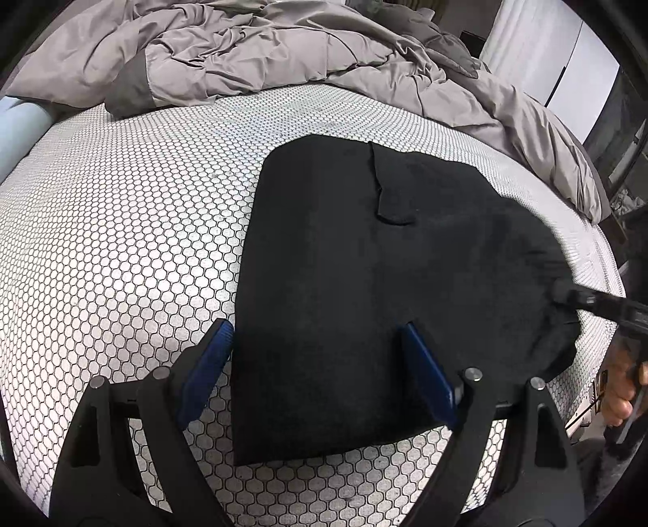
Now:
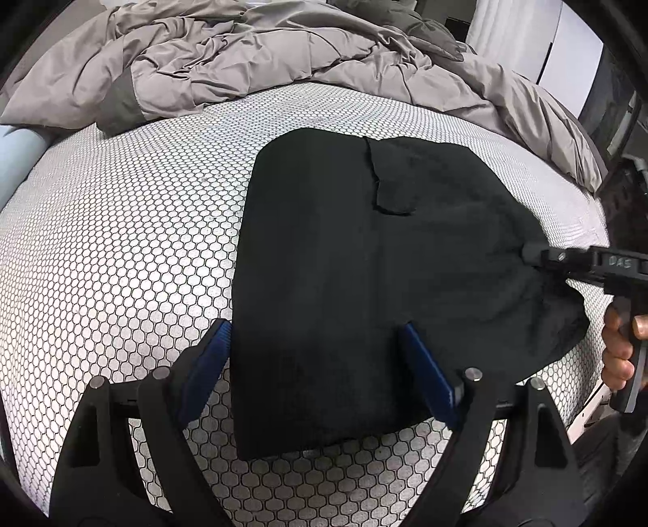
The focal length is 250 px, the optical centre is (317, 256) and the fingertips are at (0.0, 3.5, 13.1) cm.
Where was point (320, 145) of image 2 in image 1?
[331, 151]
